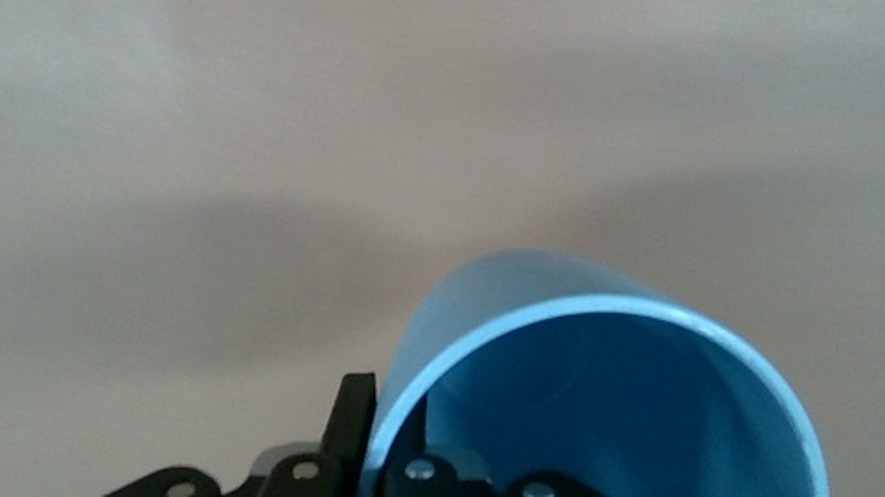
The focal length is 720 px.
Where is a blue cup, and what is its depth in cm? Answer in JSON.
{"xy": [549, 361], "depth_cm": 22.7}
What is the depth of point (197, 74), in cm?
29.7
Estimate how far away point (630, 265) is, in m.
0.319
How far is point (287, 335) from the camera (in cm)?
31.6
